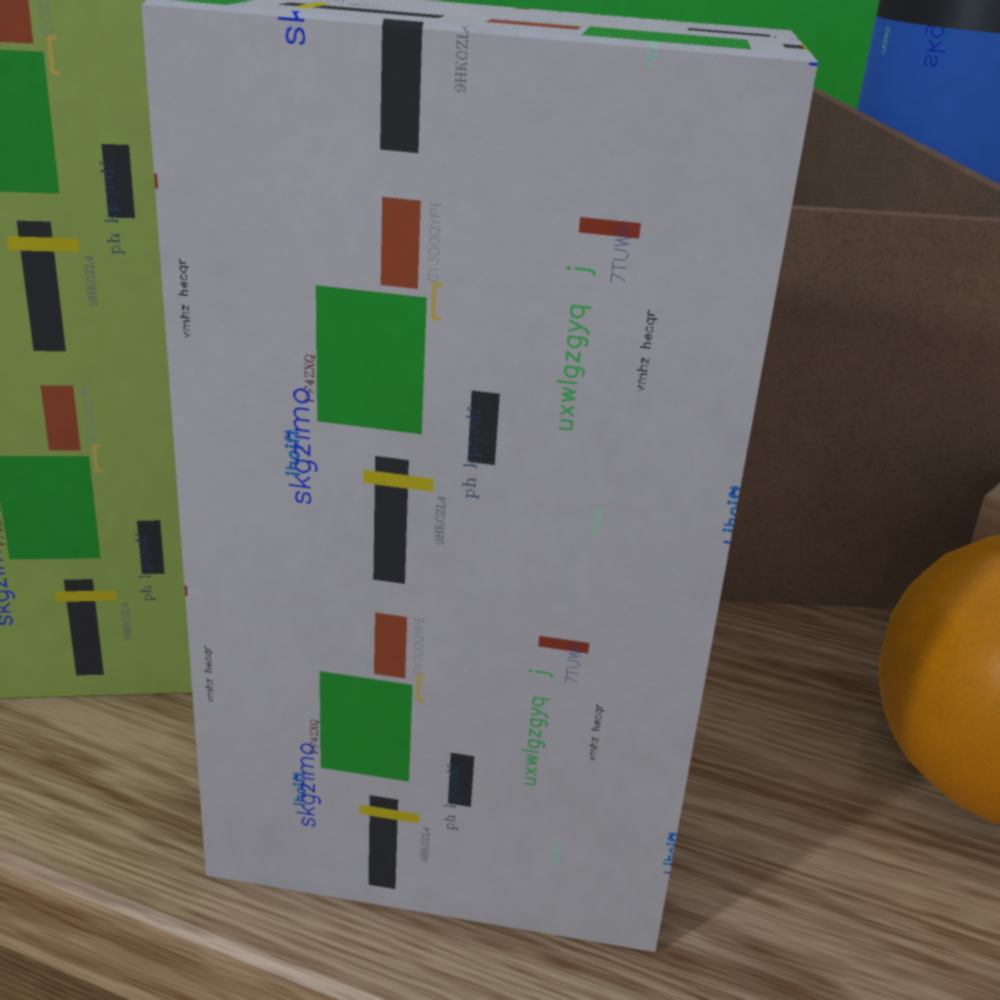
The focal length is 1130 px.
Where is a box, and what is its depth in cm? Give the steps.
Position in the image: (461, 431)
Edges: (171, 397), (738, 493)
Span in pixels = √((738 - 171)² + (493 - 397)²) = 575 px
Real span ≈ 9.4 cm
Depth = focal length × real span / span in pixels = 1130 × 9.4 / 575 = 18.5 cm
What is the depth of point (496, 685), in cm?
20.4
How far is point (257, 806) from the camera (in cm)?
22.6
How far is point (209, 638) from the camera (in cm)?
20.9
